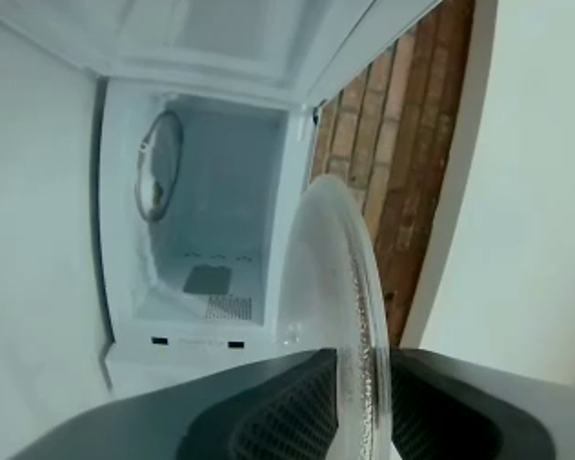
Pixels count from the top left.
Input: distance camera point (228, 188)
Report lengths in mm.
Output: 548mm.
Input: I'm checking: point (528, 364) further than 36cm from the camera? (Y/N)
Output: Y
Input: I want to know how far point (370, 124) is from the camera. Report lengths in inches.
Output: It's roughly 25.4in from the lens.
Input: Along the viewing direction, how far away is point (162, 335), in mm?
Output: About 364mm from the camera.
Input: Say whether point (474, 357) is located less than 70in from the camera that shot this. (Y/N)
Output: Y
